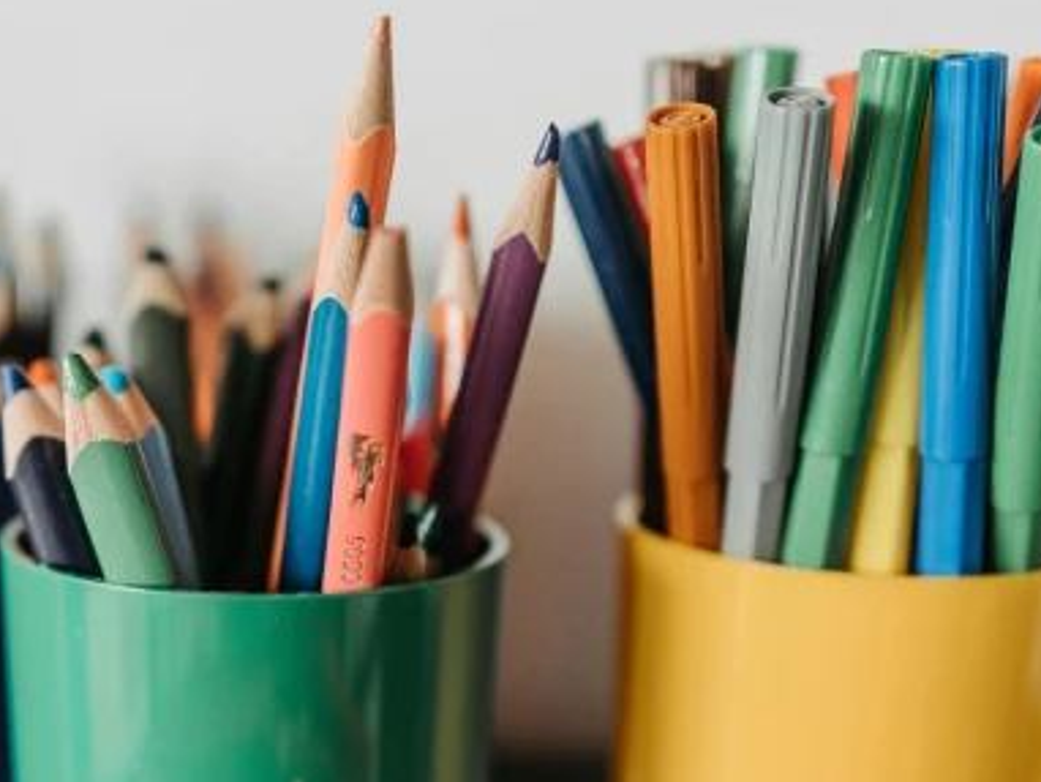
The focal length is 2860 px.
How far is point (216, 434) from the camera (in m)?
0.47
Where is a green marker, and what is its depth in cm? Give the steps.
Pixel: (854, 306)
Edge pixels: (810, 562), (897, 55)
Apparent span = √((897 − 810)² + (562 − 55)²) = 514 px
True span ≈ 7.6 cm
Distance from the camera = focal length × true span / apparent span = 2860 × 7.6 / 514 = 42.3 cm
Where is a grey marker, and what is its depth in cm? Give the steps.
Pixel: (778, 317)
Edge pixels: (750, 557), (799, 88)
Apparent span = √((799 − 750)² + (557 − 88)²) = 472 px
True span ≈ 6.9 cm
Distance from the camera = focal length × true span / apparent span = 2860 × 6.9 / 472 = 41.8 cm
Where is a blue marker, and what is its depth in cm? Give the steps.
Pixel: (960, 311)
Edge pixels: (949, 573), (971, 55)
Apparent span = √((971 − 949)² + (573 − 55)²) = 518 px
True span ≈ 7.6 cm
Distance from the camera = focal length × true span / apparent span = 2860 × 7.6 / 518 = 42.0 cm
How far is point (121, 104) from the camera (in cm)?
57.1
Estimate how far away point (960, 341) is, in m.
0.42
